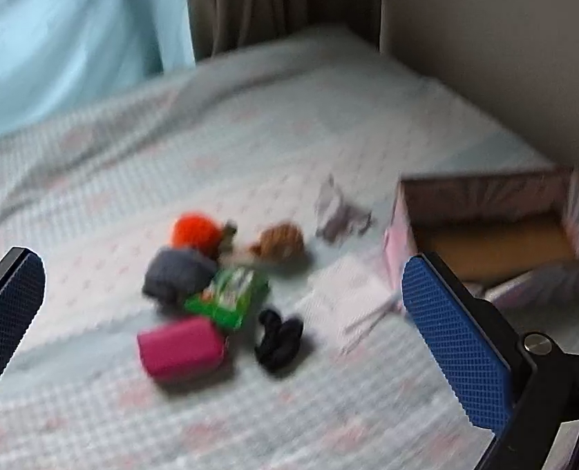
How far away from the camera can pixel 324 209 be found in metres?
0.677

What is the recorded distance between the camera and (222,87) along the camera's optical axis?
0.857 m

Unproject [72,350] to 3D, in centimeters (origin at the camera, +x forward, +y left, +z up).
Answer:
(52.8, 28.8, -17.5)

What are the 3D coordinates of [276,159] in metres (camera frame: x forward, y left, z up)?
(0.771, 0.024, 0.136)

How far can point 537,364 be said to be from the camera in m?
0.077

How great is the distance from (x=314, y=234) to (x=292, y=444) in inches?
12.75

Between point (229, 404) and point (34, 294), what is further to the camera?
point (229, 404)

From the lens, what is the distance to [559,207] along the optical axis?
623mm

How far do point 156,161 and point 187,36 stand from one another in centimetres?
47.2

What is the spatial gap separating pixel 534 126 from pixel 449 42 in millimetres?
309

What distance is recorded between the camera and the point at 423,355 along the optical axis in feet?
1.763

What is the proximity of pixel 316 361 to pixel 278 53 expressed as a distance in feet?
2.292

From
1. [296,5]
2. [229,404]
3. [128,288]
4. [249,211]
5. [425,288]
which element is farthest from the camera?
[296,5]

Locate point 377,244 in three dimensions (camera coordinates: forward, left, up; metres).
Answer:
(0.656, -0.135, -0.018)

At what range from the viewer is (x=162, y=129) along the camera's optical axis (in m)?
0.798

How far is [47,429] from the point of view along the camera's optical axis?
45.0 centimetres

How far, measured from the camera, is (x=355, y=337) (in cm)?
56.2

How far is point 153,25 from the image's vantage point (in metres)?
1.016

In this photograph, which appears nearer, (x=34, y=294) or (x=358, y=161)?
(x=34, y=294)

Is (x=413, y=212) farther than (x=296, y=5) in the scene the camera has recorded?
No

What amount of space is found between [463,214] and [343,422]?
0.360 meters

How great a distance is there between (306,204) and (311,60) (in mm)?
424

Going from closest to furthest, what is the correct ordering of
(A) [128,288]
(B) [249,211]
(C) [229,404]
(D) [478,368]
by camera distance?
(D) [478,368]
(C) [229,404]
(A) [128,288]
(B) [249,211]
